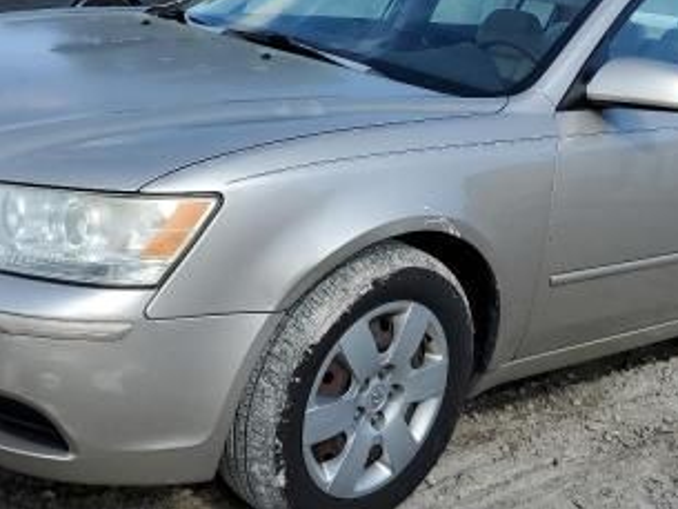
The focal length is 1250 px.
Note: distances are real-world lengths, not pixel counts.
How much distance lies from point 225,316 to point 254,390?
22 cm

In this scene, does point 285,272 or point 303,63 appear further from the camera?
point 303,63

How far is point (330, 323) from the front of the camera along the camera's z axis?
2.85 metres

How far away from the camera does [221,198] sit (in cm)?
267

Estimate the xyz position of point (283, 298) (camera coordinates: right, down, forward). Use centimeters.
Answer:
(-12, 10, 277)

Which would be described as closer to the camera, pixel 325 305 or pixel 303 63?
pixel 325 305

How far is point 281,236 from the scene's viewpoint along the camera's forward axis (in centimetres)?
276

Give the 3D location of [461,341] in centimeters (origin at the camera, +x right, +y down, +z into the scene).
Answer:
(31, 22, 322)

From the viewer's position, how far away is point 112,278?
262cm

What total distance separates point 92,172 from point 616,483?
1875 millimetres

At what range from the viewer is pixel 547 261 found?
3406 mm

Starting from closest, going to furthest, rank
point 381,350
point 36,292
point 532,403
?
point 36,292 < point 381,350 < point 532,403

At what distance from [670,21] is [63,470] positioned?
2.33m

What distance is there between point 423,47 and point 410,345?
99cm

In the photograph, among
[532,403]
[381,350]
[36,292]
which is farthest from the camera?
[532,403]

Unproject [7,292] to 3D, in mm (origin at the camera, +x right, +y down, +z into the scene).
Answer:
(-681, 76, 2591)

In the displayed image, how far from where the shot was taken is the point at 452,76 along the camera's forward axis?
3.48m

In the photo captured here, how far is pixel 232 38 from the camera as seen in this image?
3.80 metres

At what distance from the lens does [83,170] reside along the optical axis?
2.65m

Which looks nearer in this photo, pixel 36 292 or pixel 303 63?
pixel 36 292

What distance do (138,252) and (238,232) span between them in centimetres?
22

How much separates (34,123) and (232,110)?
0.46 m

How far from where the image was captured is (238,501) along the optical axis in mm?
3227
